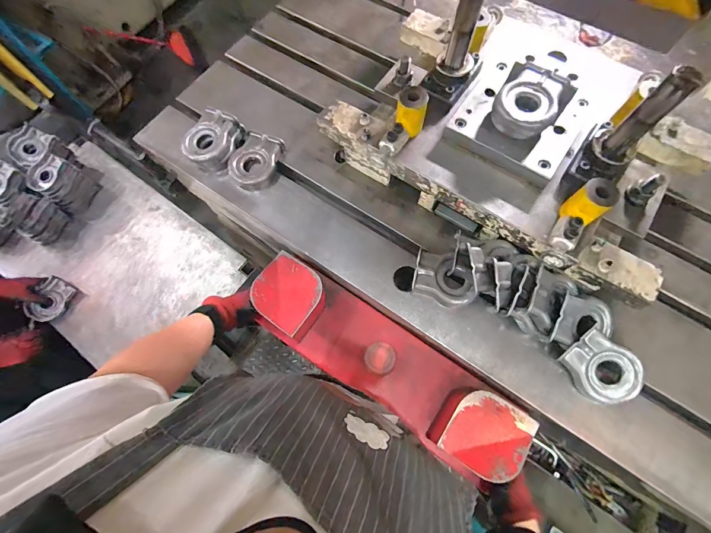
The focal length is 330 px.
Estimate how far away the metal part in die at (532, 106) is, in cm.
57.7
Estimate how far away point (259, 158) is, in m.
0.69
